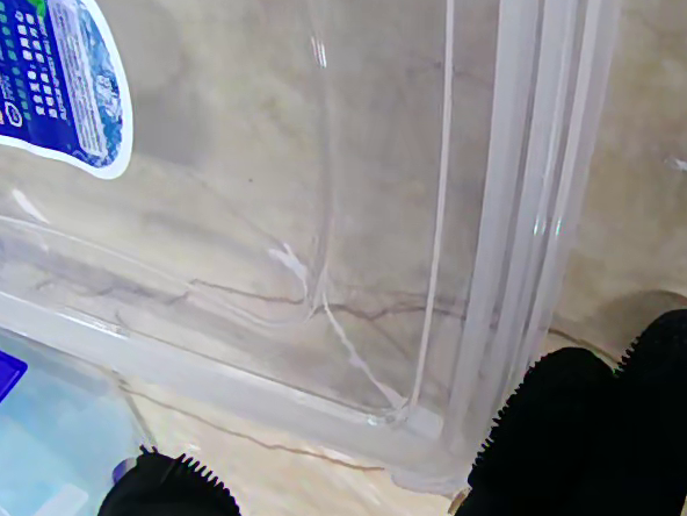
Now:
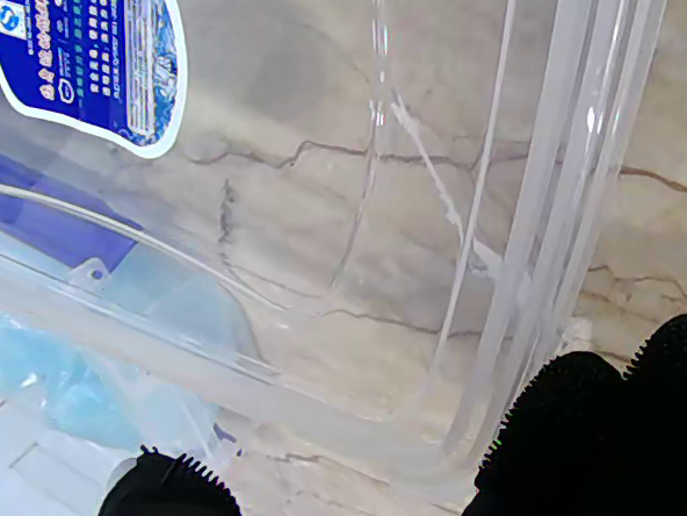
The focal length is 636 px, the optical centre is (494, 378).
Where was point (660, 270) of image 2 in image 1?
hidden
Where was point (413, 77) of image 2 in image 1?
[300, 226]
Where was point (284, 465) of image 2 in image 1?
out of view
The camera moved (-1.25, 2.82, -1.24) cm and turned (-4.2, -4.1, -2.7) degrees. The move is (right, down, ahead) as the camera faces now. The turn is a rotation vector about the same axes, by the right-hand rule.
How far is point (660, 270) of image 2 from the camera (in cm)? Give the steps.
In image 1: hidden, so can't triangulate
Depth ~ 16.3 cm
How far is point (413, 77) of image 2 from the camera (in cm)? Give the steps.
In image 1: (300, 226)
Lens distortion: small
Corrected for the turn = (300, 226) rotated by (4.2, 4.1, 2.7) degrees = (354, 171)
Disparity in y = 171 - 77 = 94 px
Pixels from centre = 171 - 378 = -207 px
Depth = (focal length * move down - pixels from centre * move ahead) / disparity = (636 * 2.82 - (-207) * (-1.24)) / 94 = (1793.52 - 256.68) / 94 = 1536.84 / 94 = 16.3 cm
